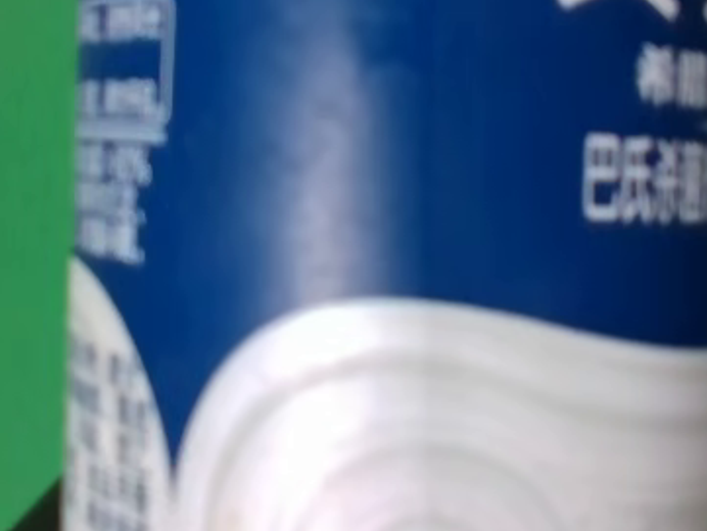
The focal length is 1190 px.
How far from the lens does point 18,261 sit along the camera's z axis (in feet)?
1.274

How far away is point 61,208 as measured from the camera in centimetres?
38.9

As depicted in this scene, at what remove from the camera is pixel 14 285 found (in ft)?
1.265

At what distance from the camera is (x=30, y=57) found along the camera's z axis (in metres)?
0.424

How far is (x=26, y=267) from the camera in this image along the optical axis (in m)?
0.386

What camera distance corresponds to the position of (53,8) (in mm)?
429
